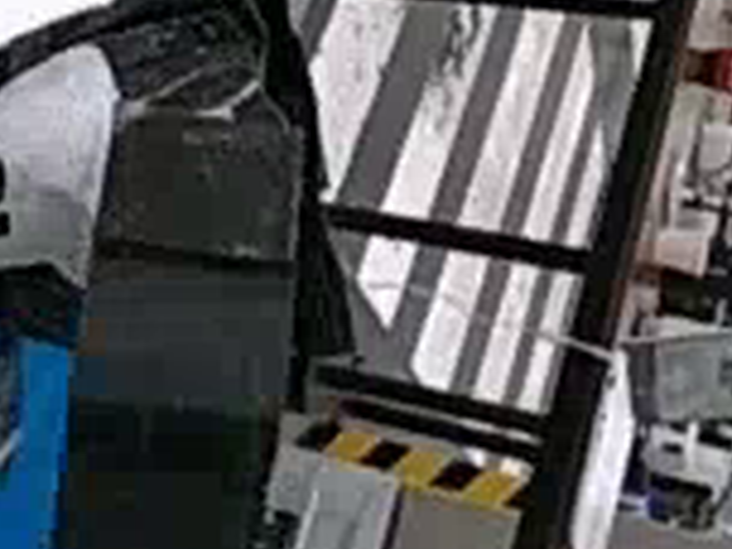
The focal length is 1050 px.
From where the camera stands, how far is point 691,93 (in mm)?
1614

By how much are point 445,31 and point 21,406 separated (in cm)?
306.7

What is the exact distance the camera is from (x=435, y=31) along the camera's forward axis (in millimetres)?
3344

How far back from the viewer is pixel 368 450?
280.0 centimetres

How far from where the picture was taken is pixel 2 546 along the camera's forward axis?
55.7 centimetres

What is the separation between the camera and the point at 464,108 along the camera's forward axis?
12.393 feet

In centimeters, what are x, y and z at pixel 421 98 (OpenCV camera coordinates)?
(17.2, -56.9, 333.6)

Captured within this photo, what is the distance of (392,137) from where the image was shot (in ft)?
10.387

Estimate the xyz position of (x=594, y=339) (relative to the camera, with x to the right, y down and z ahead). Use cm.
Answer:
(29.2, 8.1, 136.7)

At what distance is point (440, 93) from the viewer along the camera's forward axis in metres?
3.525

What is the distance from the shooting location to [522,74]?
4.429 meters

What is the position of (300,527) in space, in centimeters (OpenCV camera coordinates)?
(-16.2, 60.5, 255.3)

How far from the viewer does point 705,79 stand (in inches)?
64.99
